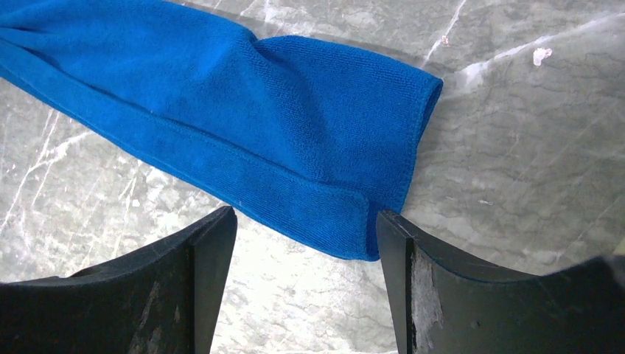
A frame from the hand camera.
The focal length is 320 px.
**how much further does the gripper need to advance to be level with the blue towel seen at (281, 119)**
I'd say 7.9cm.

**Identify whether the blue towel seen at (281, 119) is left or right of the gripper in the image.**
It's left for the blue towel seen at (281, 119).

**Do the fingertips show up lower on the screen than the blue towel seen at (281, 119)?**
Yes.

